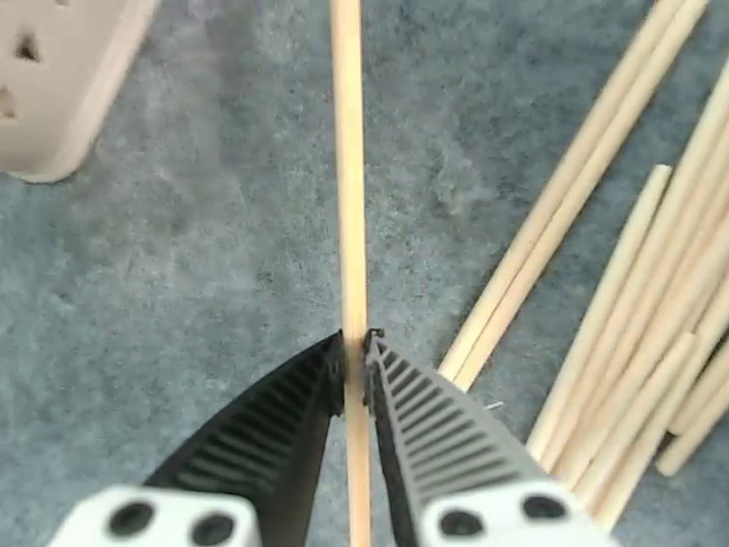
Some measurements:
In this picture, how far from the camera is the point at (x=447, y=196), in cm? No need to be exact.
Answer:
The z-distance from the camera to the point at (x=447, y=196) is 15 centimeters.
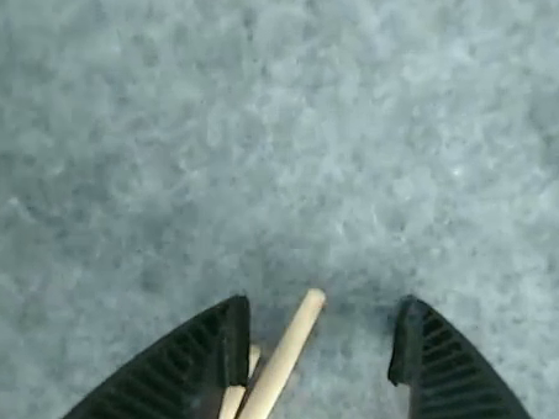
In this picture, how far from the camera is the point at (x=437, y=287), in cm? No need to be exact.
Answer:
The z-distance from the camera to the point at (x=437, y=287) is 12 centimeters.
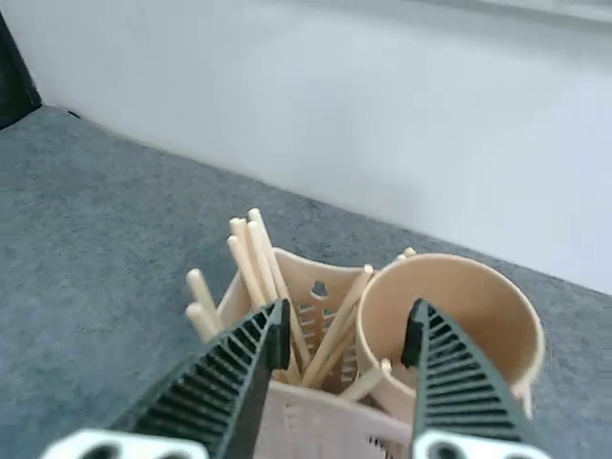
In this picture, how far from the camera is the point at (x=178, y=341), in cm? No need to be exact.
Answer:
The z-distance from the camera to the point at (x=178, y=341) is 38 centimeters.
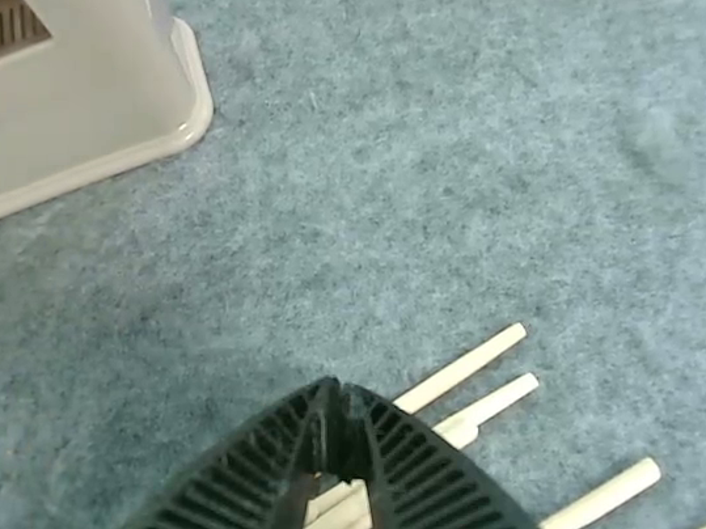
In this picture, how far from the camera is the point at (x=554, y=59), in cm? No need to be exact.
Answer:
The z-distance from the camera to the point at (x=554, y=59) is 21 centimeters.
